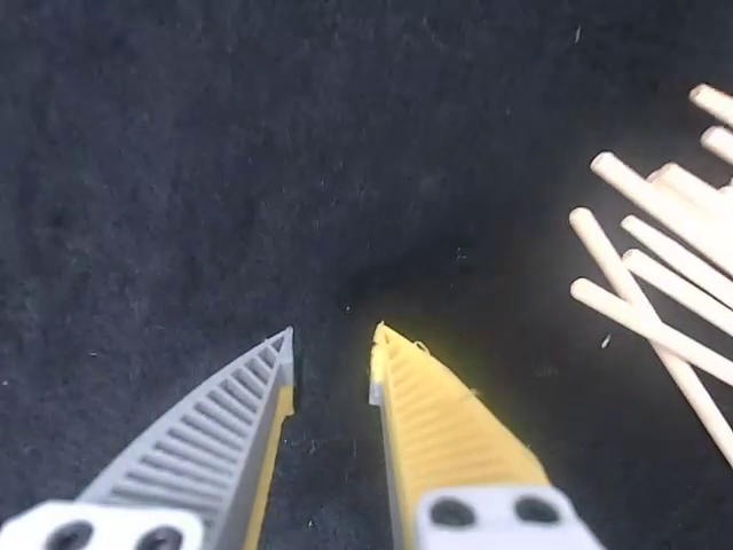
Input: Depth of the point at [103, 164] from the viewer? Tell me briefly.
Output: Estimated at 128mm.
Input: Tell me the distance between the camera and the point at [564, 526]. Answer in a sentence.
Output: The point at [564, 526] sits about 72mm away.
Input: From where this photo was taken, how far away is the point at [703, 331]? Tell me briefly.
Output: Somewhere near 141mm.
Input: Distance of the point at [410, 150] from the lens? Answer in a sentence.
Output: It's roughly 130mm from the lens.
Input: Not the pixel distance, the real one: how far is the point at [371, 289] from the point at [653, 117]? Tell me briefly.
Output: Best guess: 83mm.
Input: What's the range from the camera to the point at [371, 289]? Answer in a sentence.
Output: It's 138mm away.
